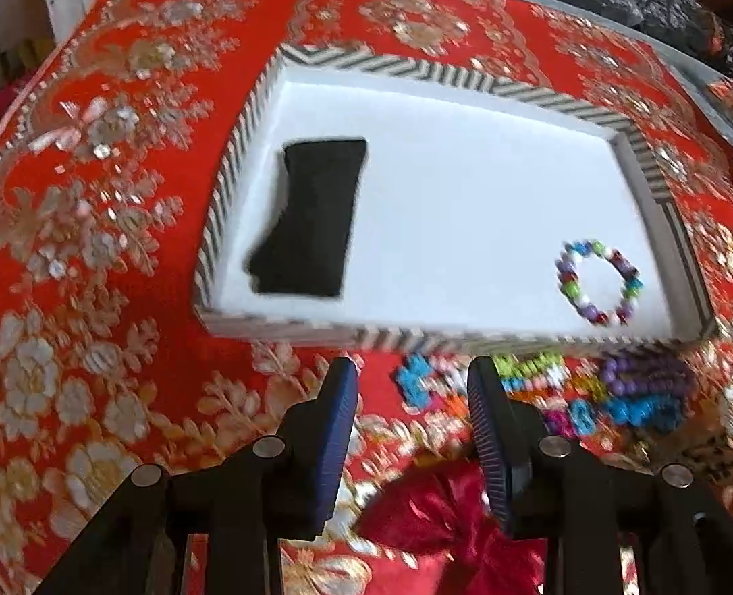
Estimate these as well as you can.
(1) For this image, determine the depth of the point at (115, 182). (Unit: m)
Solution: Maybe 0.252 m.
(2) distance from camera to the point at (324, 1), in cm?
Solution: It's 39.2 cm away.
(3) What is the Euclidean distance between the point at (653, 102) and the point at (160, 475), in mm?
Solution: My estimate is 605 mm.
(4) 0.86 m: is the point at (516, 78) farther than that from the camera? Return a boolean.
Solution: false
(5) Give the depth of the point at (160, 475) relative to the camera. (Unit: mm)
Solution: 75 mm.
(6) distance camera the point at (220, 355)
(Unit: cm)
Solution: Approximately 21.3 cm.
